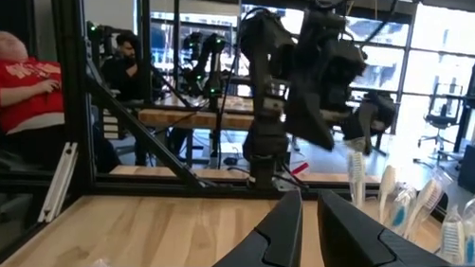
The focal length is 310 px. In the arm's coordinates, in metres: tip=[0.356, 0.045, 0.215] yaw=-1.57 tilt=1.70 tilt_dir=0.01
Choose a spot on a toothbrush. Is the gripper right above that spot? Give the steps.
Toothbrush: at (453, 235)
Where the gripper would land: below the picture
Gap right in the picture: about 0.140 m
Gap up in the picture: about 0.140 m
Picture right, in the arm's axes = (cos(yaw), sin(yaw)) = (cos(-1.57), sin(-1.57)) = (0.001, -1.000)
Picture up, in the arm's axes = (-sin(yaw), cos(yaw)) = (1.000, 0.001)
Move = gap right * picture right + gap up * picture up = 0.140 * (0.001, -1.000) + 0.140 * (1.000, 0.001) = (0.140, -0.140) m
New position = tip + move = (0.356, 0.045) + (0.140, -0.140) = (0.496, -0.095) m
Length of the move = sqrt(0.140^2 + (-0.140)^2) = 0.198 m
Lined up (within 0.02 m)? 0.198 >= 0.02, so no
